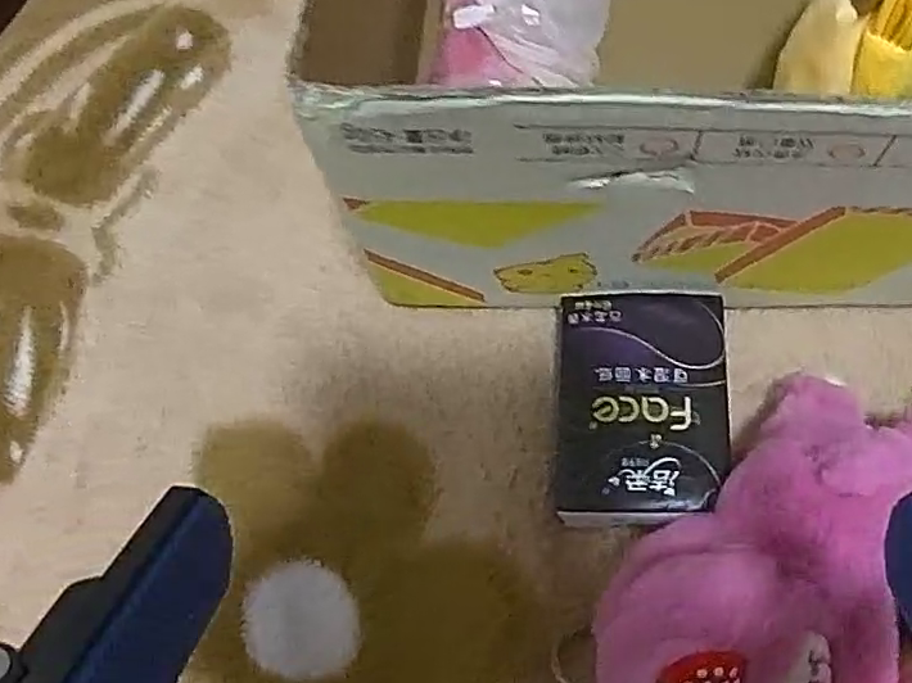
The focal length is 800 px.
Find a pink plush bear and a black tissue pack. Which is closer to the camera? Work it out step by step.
Pink plush bear: pixel (764, 587), depth ≈ 15.7 cm
Black tissue pack: pixel (642, 414), depth ≈ 21.1 cm
Depths: 15.7 < 21.1
Answer: pink plush bear
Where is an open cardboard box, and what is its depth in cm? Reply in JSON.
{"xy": [777, 189], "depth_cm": 17.4}
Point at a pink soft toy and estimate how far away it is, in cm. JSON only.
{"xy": [807, 521], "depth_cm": 16.7}
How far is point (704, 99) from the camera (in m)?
0.142
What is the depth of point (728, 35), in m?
0.289
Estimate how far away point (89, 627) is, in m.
0.070
